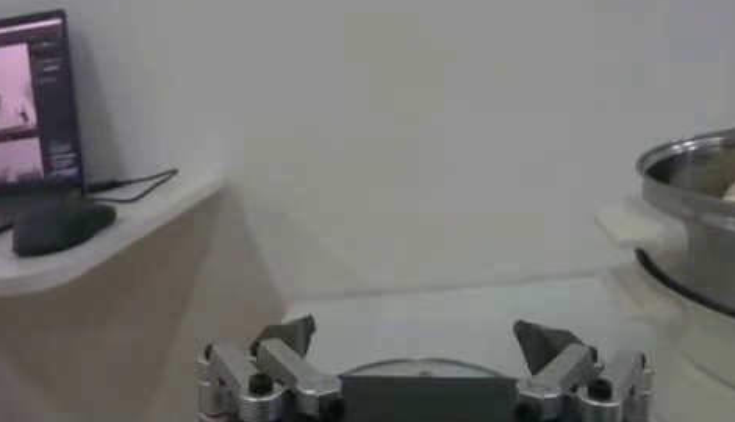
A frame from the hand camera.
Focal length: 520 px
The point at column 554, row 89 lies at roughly 647 mm from the camera.
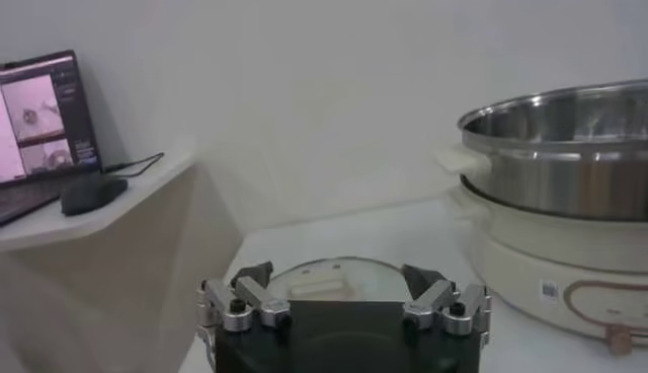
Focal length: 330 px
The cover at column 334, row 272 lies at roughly 453 mm from the camera.
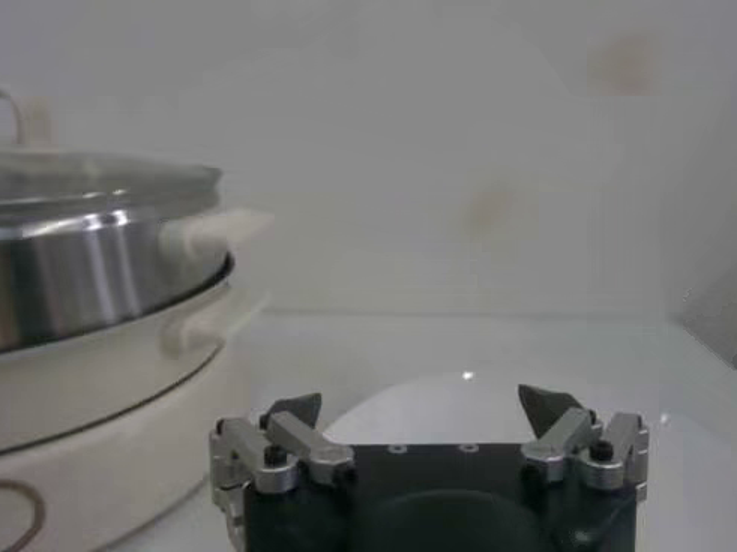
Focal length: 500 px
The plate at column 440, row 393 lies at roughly 452 mm from the camera.
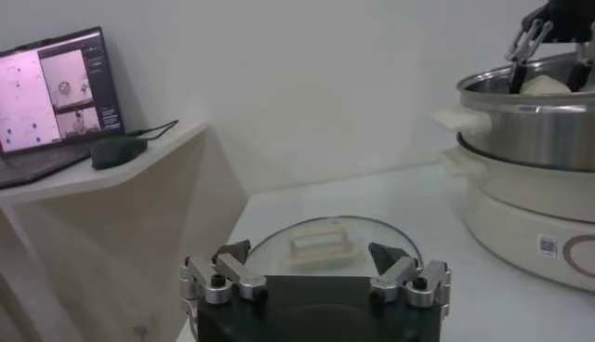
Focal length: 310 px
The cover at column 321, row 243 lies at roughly 435 mm from the camera.
